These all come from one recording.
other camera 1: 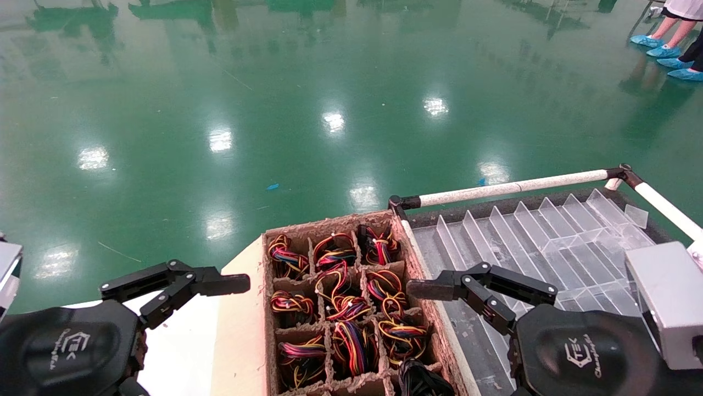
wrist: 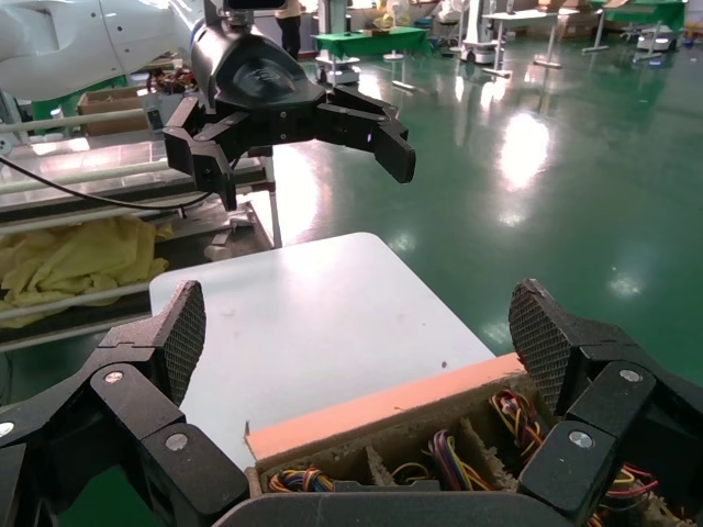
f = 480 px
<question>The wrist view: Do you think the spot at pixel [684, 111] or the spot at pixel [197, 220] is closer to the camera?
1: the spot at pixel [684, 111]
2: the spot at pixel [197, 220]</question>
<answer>2</answer>
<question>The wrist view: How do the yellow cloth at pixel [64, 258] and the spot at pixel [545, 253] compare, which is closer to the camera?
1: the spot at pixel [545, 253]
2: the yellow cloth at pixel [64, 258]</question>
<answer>2</answer>
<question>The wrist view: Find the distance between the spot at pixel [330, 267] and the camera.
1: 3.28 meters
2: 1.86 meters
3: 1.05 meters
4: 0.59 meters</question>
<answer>3</answer>
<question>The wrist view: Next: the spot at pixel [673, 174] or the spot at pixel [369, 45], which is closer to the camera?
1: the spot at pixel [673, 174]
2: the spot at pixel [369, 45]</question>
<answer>1</answer>
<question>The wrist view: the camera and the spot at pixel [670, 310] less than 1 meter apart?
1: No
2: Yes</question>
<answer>1</answer>
